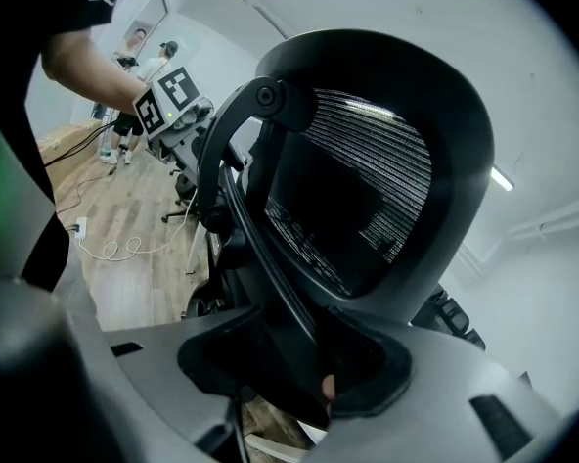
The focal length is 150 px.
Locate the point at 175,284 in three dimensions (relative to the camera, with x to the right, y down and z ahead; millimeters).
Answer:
(-880, 396, 946)

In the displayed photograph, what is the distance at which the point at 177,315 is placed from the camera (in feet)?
2.623

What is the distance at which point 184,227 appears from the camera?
1.390 metres

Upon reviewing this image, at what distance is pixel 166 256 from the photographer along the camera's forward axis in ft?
3.442

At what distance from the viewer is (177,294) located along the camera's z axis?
2.967 ft

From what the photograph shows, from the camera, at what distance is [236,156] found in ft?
0.843

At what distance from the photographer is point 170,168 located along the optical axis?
1.970m

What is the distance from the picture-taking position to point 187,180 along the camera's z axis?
1.115 m

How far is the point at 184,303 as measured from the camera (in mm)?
890

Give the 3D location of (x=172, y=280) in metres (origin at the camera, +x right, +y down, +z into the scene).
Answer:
(-0.909, 0.368, 0.951)
